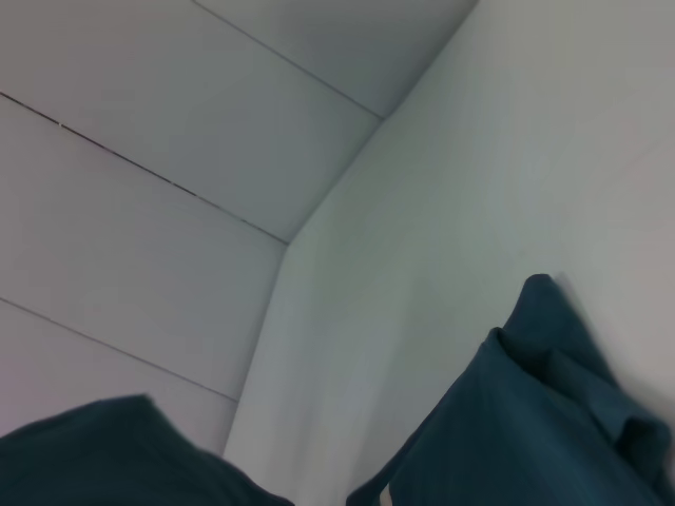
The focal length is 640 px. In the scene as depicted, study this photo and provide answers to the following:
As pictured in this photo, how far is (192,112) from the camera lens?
112.2 cm

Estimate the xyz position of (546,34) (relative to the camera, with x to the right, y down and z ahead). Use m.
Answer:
(0.205, -0.224, 0.654)

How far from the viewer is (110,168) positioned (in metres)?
1.195

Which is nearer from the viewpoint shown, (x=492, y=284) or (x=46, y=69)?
(x=492, y=284)

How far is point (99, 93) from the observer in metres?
1.110

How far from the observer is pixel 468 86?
79.6 cm

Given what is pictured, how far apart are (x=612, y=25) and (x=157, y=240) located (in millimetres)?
880

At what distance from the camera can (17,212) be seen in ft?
3.535

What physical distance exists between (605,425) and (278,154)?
0.934m

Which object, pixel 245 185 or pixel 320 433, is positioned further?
pixel 245 185

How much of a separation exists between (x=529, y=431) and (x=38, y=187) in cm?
101.4

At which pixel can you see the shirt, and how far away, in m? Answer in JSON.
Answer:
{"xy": [527, 423], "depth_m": 0.353}

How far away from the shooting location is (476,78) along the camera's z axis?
2.579 ft

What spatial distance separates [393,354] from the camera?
2.019 ft

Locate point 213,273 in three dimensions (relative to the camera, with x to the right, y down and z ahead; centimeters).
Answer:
(-25.0, 3.5, 122.1)

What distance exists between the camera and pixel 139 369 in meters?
1.050

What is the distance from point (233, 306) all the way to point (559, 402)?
923mm
